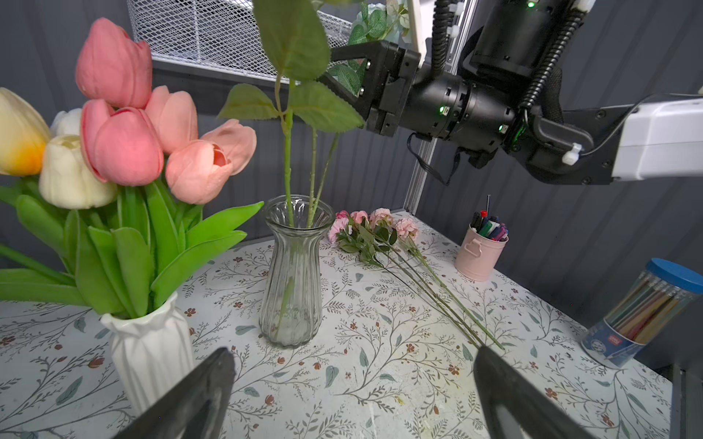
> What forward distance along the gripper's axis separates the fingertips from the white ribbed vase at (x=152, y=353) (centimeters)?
7.9 centimetres
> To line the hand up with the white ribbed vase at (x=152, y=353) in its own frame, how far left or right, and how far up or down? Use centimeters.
Left: 17.4 centimetres, then down: 10.6 centimetres
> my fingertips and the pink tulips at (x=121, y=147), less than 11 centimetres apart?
Nope
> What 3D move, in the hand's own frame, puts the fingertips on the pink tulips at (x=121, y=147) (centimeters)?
Left: 12.7 centimetres, then up: 6.0 centimetres, then forward: 7.5 centimetres
